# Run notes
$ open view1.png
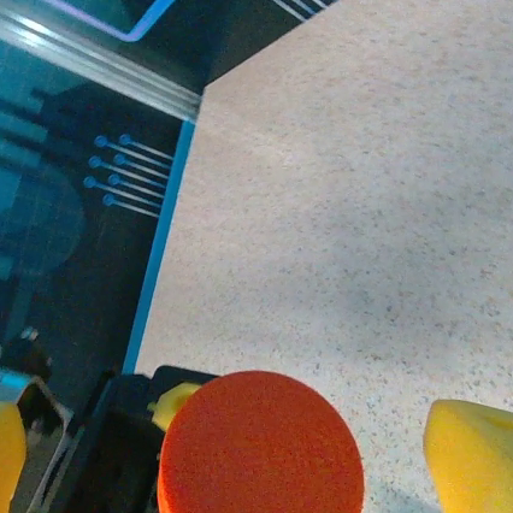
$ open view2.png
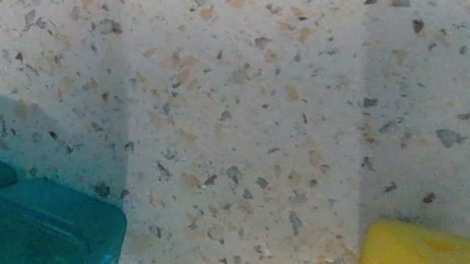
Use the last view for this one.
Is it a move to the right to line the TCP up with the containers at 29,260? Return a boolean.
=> False
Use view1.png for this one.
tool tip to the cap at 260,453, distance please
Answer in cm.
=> 2.4 centimeters
